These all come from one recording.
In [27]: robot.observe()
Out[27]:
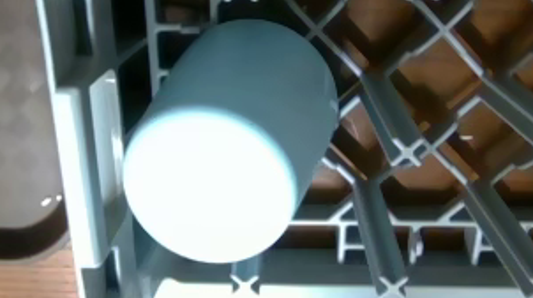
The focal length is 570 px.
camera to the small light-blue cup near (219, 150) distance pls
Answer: Approximately 17.2 centimeters.
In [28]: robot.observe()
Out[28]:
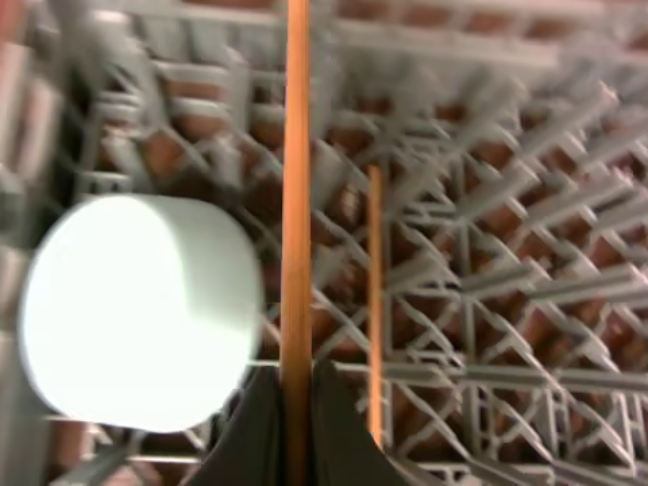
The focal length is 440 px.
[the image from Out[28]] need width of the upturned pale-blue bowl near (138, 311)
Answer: Approximately 11.3 centimeters.
